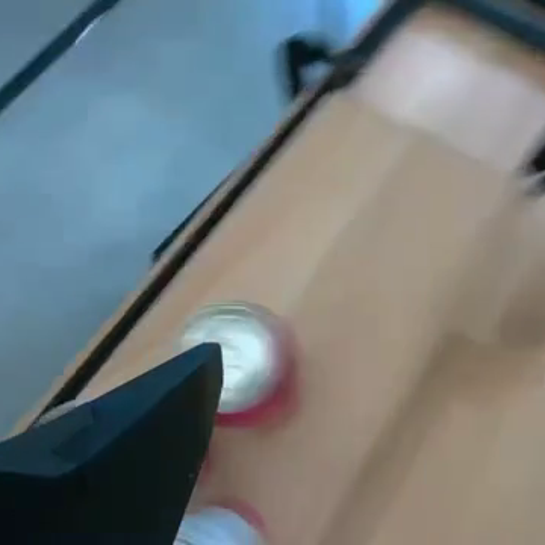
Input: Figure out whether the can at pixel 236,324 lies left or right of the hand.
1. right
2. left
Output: 2. left
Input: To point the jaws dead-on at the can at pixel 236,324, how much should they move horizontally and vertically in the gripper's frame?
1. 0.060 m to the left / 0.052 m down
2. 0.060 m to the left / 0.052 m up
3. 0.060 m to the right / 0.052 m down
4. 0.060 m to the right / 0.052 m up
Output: 1. 0.060 m to the left / 0.052 m down
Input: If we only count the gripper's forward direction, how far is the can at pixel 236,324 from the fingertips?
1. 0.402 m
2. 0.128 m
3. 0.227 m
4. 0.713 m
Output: 2. 0.128 m
